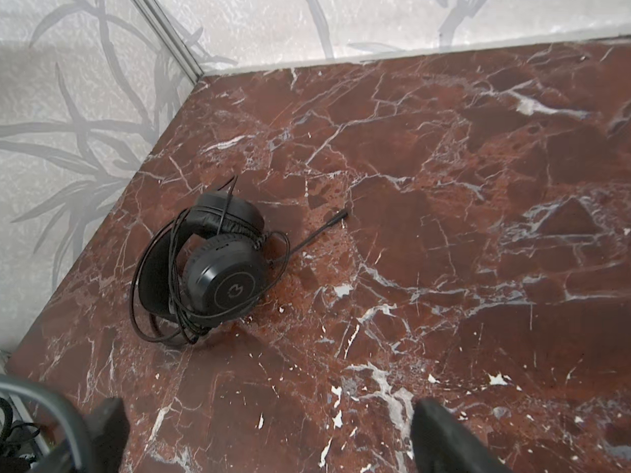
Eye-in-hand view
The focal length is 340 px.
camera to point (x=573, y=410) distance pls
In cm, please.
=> about 29.9 centimetres
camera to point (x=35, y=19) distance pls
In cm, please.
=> about 54.8 centimetres
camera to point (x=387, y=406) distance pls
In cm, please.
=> about 33.8 centimetres
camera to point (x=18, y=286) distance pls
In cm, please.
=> about 62.0 centimetres
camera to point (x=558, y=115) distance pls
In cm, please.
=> about 41.8 centimetres
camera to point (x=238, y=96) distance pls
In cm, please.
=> about 69.0 centimetres
